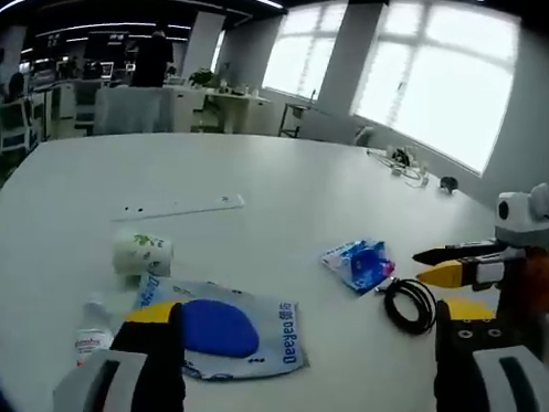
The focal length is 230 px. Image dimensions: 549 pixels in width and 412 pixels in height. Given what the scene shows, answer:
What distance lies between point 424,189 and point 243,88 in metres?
3.10

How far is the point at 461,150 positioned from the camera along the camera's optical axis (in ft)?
5.29

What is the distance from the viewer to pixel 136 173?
1.776 feet

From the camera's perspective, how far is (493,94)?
119.9 cm

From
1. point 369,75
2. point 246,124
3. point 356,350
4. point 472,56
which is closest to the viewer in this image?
point 356,350

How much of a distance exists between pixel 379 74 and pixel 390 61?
0.733 ft

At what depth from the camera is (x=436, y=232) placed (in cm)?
61.5

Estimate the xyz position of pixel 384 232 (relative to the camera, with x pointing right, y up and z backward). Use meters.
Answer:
(0.284, -0.070, -0.553)

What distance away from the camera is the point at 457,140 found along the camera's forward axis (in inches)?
63.91

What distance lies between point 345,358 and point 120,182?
1.924ft

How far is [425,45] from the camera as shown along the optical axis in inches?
64.90

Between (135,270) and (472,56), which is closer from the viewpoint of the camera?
(135,270)

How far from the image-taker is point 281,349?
236 millimetres

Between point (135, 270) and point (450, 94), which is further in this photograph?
point (450, 94)

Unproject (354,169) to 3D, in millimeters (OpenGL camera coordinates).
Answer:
(355, 165, -995)

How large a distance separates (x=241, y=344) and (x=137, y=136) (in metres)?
0.88

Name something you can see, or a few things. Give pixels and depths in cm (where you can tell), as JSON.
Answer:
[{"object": "coiled black cable", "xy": [410, 305]}, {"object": "paper cup", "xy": [143, 253], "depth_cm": 26.5}, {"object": "flat white-and-blue bag", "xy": [221, 329], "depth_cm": 24.5}, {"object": "white worktop", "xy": [282, 172], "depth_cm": 75.1}, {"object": "blue packet", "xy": [357, 264], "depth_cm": 39.2}, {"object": "small bottle", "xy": [91, 328]}]

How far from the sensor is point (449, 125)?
1.67 metres
